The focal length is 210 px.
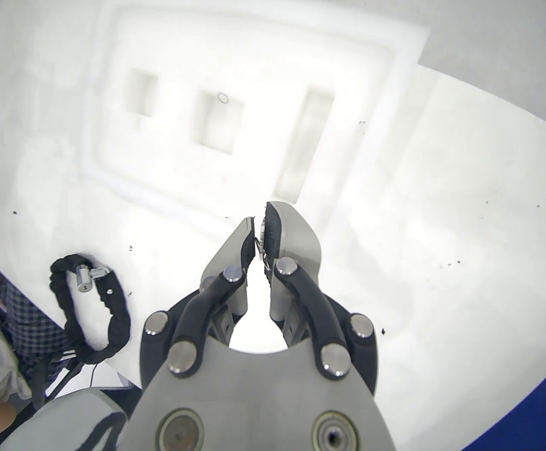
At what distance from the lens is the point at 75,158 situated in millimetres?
290

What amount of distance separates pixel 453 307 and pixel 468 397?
12.7 cm

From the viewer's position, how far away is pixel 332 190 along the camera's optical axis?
0.562ft

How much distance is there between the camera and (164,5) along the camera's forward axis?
0.559 ft

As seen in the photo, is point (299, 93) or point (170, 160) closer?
point (299, 93)

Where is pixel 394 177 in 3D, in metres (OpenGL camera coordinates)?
(0.119, 0.039, -0.183)

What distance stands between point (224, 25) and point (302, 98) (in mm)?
91

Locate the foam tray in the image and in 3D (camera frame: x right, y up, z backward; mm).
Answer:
(256, 51), at (-8, 140, -163)

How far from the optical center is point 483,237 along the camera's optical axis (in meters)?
0.17

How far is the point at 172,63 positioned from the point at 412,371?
0.41m

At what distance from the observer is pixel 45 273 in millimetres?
379

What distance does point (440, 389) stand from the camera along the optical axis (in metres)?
0.21

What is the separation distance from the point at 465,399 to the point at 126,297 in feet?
1.58

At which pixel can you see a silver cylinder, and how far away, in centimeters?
(85,279), 28.6 centimeters

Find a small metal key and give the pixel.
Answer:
(259, 243)

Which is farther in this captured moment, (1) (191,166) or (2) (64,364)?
(2) (64,364)

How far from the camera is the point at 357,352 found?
63 millimetres

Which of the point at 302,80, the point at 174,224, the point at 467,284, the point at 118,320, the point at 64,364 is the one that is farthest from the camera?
the point at 64,364

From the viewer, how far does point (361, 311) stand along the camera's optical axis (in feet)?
0.72

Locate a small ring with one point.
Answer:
(222, 98)

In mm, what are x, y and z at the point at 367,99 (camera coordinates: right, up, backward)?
(77, 91, -148)
